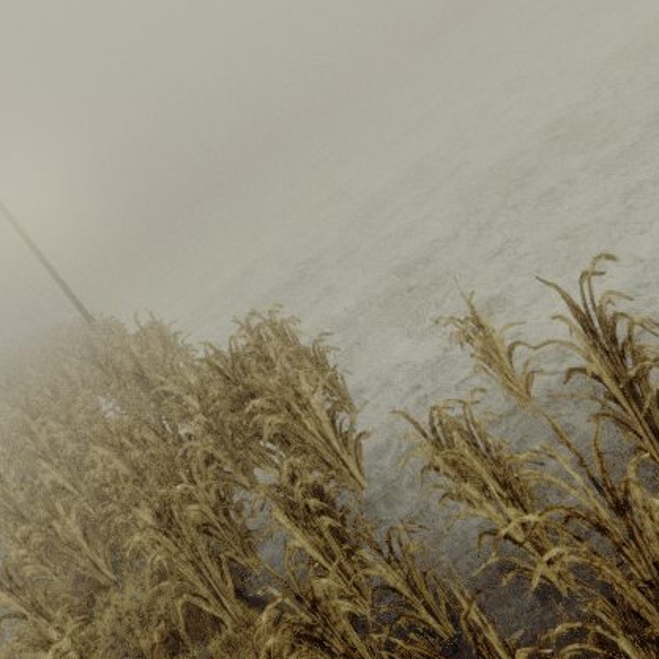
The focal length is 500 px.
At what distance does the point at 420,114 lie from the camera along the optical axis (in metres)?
24.9

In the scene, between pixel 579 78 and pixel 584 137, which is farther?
pixel 579 78

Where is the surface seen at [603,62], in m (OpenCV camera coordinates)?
(7.38, -7.31, 13.61)

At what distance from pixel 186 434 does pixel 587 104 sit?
11.4 meters

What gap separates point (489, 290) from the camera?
7951mm

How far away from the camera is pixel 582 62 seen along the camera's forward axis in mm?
14772

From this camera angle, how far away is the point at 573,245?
25.0 ft

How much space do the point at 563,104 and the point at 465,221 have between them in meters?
5.14

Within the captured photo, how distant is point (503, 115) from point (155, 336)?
39.5ft

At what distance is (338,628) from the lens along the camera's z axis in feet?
11.9

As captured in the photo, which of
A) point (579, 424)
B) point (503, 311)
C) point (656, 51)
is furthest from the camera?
point (656, 51)

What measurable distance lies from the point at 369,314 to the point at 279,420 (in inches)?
179

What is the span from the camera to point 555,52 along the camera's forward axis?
1779 cm

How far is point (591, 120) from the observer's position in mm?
10848

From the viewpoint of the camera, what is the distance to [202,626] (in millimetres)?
5614

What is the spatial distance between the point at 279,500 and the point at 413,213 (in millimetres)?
9814

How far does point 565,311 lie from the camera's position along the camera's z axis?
6575 mm

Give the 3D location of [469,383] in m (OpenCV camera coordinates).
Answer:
(1.69, 0.63, 6.53)

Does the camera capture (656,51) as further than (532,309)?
Yes

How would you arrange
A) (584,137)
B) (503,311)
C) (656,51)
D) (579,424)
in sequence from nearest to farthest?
(579,424)
(503,311)
(584,137)
(656,51)

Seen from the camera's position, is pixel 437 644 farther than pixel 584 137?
No

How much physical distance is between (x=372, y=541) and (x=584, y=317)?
2.19m
